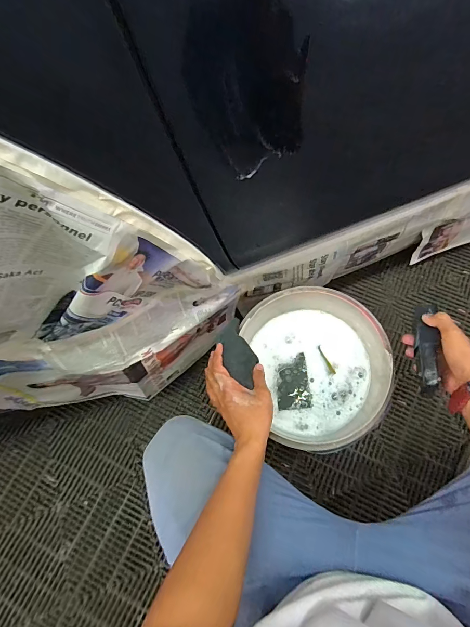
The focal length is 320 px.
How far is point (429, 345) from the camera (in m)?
0.48
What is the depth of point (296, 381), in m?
0.69
